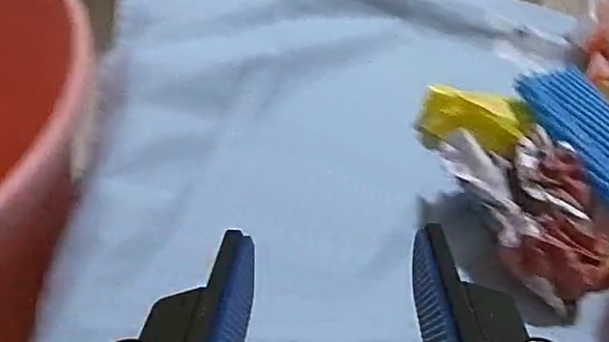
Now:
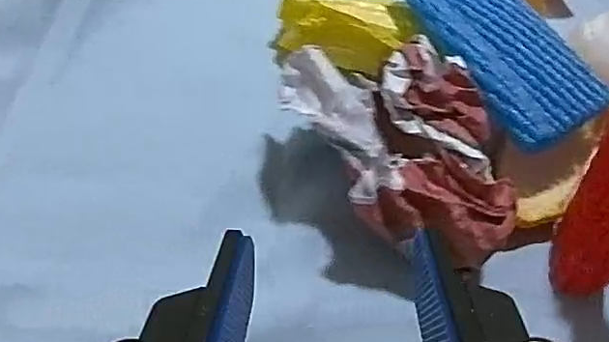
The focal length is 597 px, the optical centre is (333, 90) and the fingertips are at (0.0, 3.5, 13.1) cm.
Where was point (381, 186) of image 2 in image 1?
[523, 235]
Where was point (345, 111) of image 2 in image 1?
[490, 180]
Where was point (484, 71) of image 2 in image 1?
[585, 154]
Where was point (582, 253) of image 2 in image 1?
out of view
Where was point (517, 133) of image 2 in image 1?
out of view
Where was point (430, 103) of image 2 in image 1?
[549, 177]
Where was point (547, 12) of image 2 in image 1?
out of view
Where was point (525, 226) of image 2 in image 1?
out of view
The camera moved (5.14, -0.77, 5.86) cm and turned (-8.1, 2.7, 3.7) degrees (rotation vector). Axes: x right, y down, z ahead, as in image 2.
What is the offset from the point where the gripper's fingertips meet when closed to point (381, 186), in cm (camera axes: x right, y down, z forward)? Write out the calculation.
Same point in image 1: (523, 235)
Lens distortion: too large to triangulate
Estimated depth ~ 17.0 cm
Right of the camera = (x - centre x) * depth / focal length = (381 - 333) * 17.0 / 597 = 1.4 cm
Down from the camera = (y - centre y) * depth / focal length = (186 - 90) * 17.0 / 597 = 2.7 cm
From the fingertips = (right, down, depth) - fingertips = (1.4, 2.7, 17.0) - (0.0, 3.5, 13.1) = (1.4, -0.8, 3.9) cm
Would the fingertips close on that exact spot? no
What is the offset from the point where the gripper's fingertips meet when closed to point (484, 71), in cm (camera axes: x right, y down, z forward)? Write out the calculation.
Same point in image 1: (585, 154)
Lens distortion: too large to triangulate
Estimated depth ~ 20.2 cm
Right of the camera ~ 5.3 cm
Down from the camera ~ -0.6 cm
From the fingertips = (right, down, depth) - fingertips = (5.3, -0.6, 20.2) - (0.0, 3.5, 13.1) = (5.3, -4.1, 7.1) cm
Would the fingertips close on that exact spot? no
